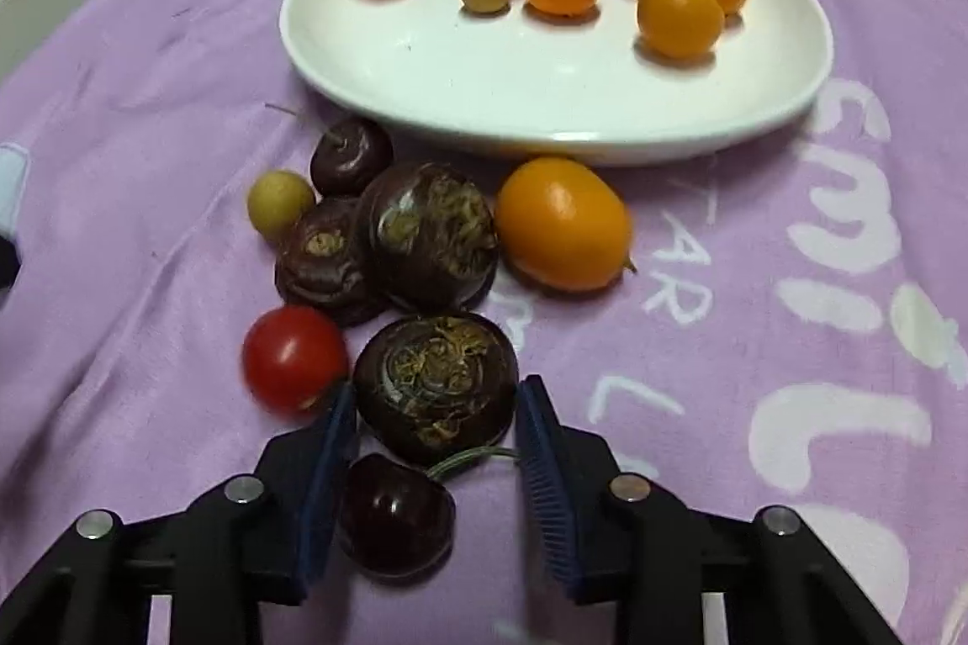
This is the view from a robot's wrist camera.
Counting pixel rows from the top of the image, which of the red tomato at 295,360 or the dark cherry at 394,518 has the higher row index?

The dark cherry

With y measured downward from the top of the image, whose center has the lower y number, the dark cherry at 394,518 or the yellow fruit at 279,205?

The yellow fruit

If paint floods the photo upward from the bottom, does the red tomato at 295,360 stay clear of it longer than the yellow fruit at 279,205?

No

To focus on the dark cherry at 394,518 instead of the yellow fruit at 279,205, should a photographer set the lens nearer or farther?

Nearer

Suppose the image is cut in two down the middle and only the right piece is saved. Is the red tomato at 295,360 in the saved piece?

No

